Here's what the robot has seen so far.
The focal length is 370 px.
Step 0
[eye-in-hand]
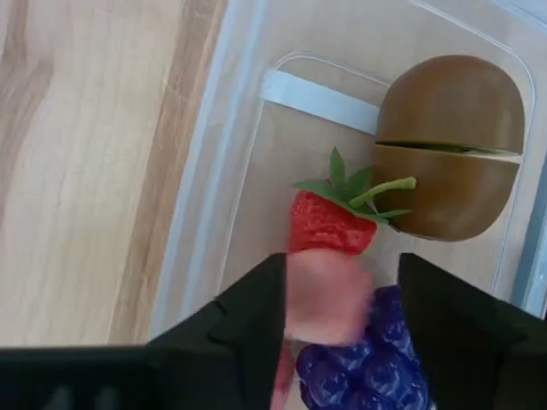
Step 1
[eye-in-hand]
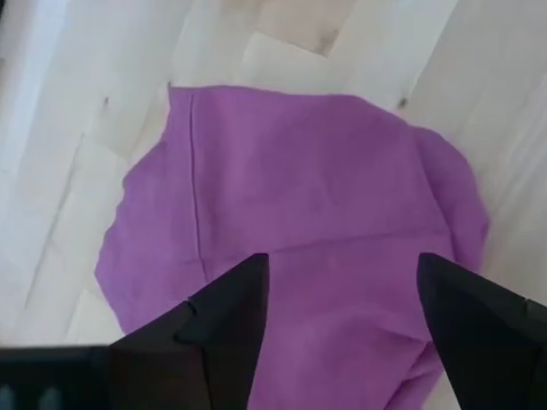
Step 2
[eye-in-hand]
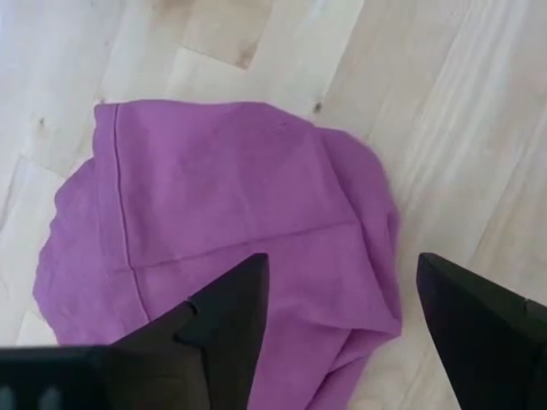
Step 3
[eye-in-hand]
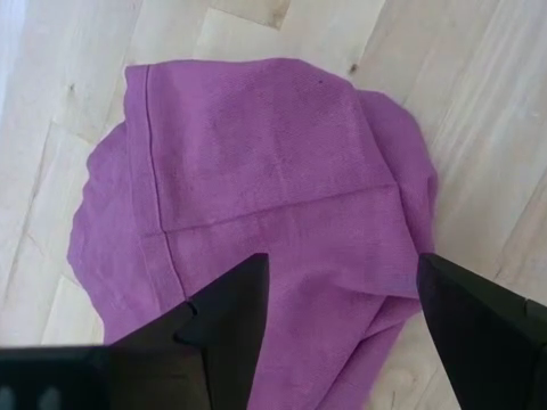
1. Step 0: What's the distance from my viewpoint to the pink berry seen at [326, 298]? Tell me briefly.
11.8 cm or so.
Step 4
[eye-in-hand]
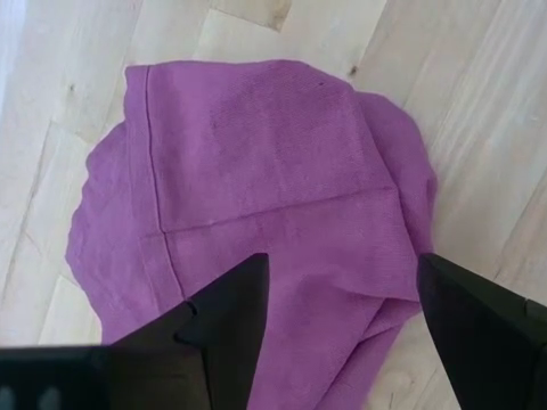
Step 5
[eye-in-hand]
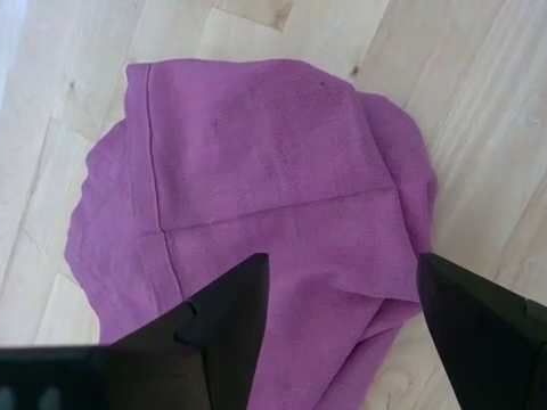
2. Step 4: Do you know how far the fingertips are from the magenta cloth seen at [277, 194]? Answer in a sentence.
That's about 6.5 cm.
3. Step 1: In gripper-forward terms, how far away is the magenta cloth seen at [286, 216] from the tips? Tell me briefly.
About 5.5 cm along the axis.
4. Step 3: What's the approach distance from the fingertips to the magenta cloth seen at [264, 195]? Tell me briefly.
Estimated 6.1 cm.
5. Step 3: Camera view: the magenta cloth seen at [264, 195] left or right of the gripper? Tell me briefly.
Left, as far as I can tell.
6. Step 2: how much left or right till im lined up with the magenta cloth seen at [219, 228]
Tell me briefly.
5.3 cm to the left, approximately.
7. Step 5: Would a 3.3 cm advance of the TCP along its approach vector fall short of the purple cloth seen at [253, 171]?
yes
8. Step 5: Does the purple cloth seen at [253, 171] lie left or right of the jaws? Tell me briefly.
Left.
